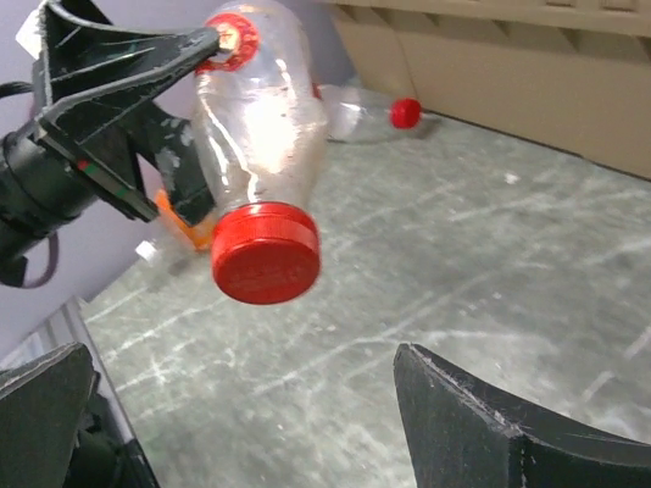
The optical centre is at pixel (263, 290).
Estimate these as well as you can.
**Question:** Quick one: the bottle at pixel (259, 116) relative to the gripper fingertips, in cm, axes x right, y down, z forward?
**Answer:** 0.4, -8.9, 6.3

